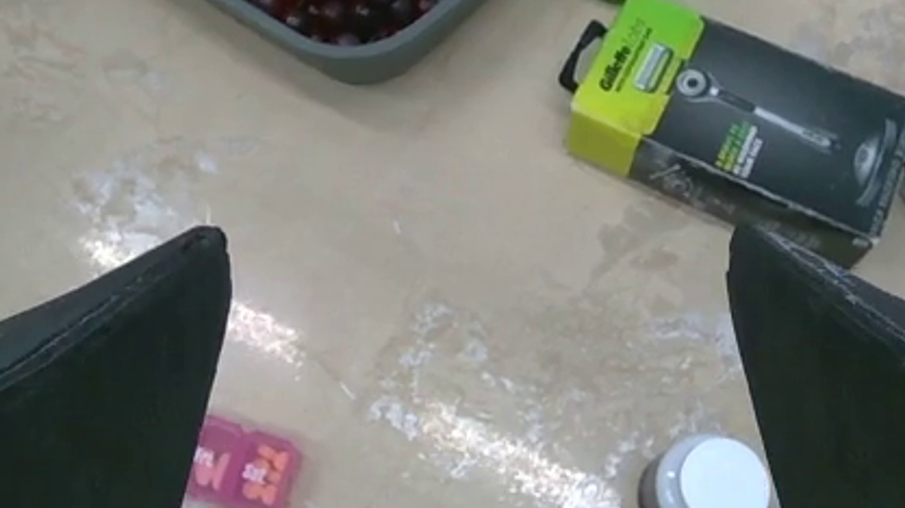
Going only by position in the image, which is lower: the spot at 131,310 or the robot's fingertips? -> the spot at 131,310
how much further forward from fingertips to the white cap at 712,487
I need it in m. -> 0.037
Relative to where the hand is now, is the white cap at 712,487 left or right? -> right
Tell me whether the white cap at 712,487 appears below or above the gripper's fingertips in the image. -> below
